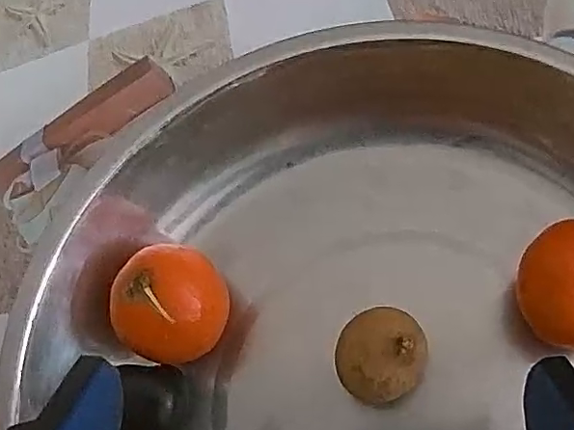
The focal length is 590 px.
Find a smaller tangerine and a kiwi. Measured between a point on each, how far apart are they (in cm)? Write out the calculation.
Smaller tangerine: pixel (168, 307), depth ≈ 16.2 cm
Kiwi: pixel (382, 350), depth ≈ 15.4 cm
Gap across the image ≈ 6.0 cm
Depth gap = 16.2 − 15.4 = 0.8 cm
Distance = √(gap across the image² + depth gap²) = √(6.0² + 0.8²) = 6.1 cm
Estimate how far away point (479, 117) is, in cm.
19.2
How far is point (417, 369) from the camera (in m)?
0.16
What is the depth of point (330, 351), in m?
0.18
